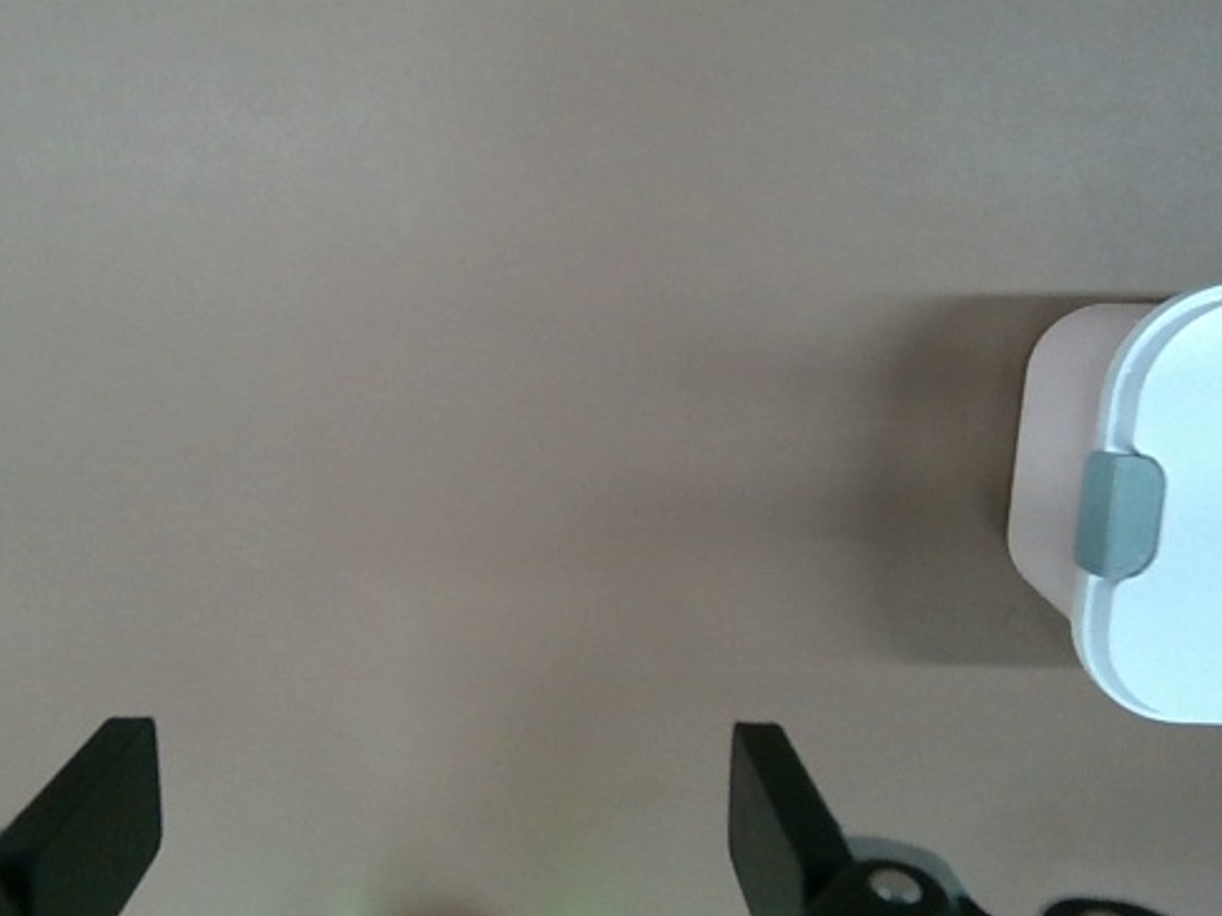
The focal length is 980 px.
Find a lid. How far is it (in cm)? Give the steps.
Location: (1185, 621)
Opposite edges: (1186, 297), (1186, 721)
Size in pixels = 721 - 297 = 424 px
Real size ≈ 23.0 cm
Depth = focal length · real size / size in pixels = 980 · 23.0 / 424 = 53.2 cm
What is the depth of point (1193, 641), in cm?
51.3
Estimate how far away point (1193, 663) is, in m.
0.515
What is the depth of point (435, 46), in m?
0.610
